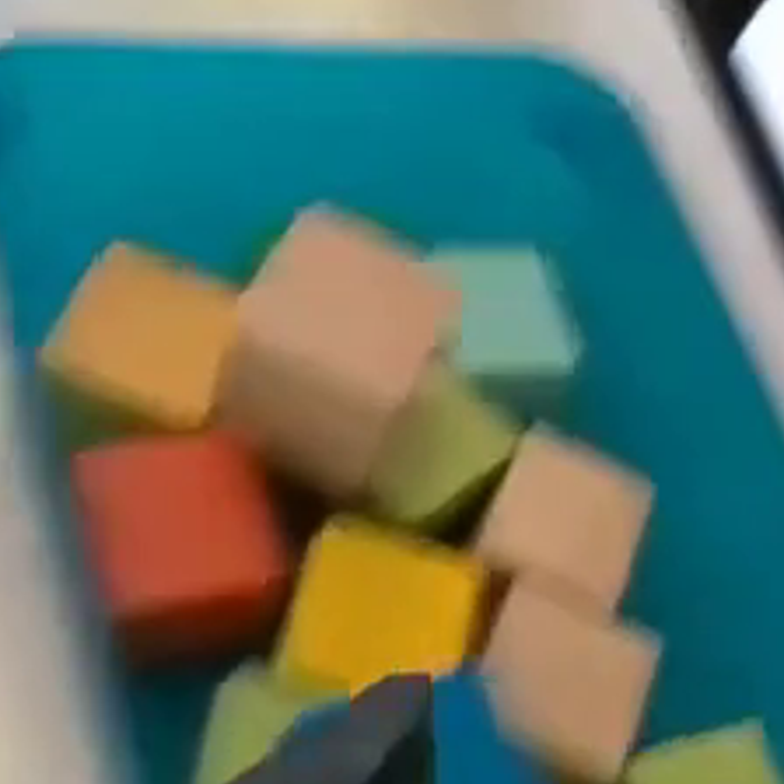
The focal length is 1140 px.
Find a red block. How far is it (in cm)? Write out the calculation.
Pixel: (173, 491)
Opposite edges: (165, 436), (208, 652)
Size in the image = √((208 − 165)² + (652 − 436)²) = 220 px
True size ≈ 3.9 cm
Depth = focal length × true size / size in the image = 1140 × 3.9 / 220 = 20.2 cm
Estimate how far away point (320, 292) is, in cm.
18.7
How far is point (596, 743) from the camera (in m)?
0.207
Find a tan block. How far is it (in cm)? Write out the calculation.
Pixel: (568, 663)
Opposite edges: (483, 654), (637, 722)
Size in the image = √((637 − 483)² + (722 − 654)²) = 168 px
True size ≈ 3.2 cm
Depth = focal length × true size / size in the image = 1140 × 3.2 / 168 = 21.7 cm
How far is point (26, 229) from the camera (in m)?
0.189
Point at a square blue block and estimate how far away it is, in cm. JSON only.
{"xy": [512, 341], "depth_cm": 23.6}
